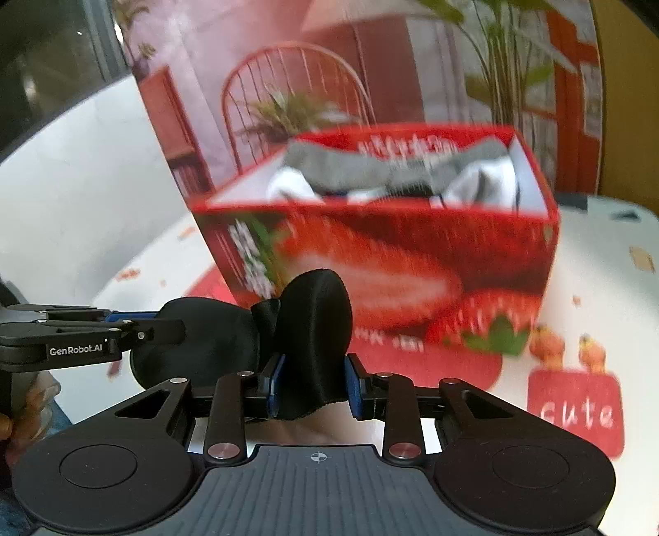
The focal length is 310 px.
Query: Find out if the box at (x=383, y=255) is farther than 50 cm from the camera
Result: no
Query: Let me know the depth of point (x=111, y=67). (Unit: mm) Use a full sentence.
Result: The z-distance from the camera to point (x=111, y=67) is 885 mm.
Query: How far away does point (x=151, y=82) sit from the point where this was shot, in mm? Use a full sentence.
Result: Measured from the camera, point (x=151, y=82) is 744 mm away.
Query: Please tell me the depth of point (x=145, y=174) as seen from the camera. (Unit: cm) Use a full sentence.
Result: From the lens, point (x=145, y=174) is about 109.7 cm away.
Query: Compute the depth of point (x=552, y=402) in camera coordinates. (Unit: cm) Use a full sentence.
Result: Along the camera's viewing axis, point (x=552, y=402) is 17.9 cm out.
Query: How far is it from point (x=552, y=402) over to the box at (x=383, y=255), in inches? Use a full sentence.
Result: The vector from point (x=552, y=402) to the box at (x=383, y=255) has a length of 7.2 in.
